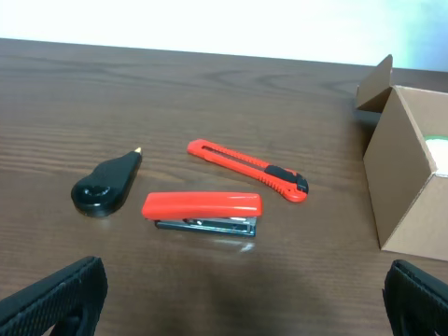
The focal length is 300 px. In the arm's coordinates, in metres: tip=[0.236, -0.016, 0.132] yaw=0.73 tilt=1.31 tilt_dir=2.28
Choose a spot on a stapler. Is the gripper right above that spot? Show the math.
Stapler: at (203, 209)
Going straight down, the gripper lands: below the picture
Error right in the picture ≈ -0.026 m
Error up in the picture ≈ 0.120 m
Picture right, in the arm's axes = (cos(yaw), sin(yaw)) = (cos(0.73), sin(0.73)) = (0.745, 0.667)
Picture up, in the arm's axes = (-sin(yaw), cos(yaw)) = (-0.667, 0.745)
Move = error right * picture right + error up * picture up = -0.026 * (0.745, 0.667) + 0.120 * (-0.667, 0.745) = (-0.099, 0.072) m
Goal = tip + move = (0.236, -0.016) + (-0.099, 0.072) = (0.137, 0.056) m
Length of the move = sqrt((-0.099)^2 + 0.072^2) = 0.122 m
Lined up (within 0.02 m)? 0.122 >= 0.02, so no
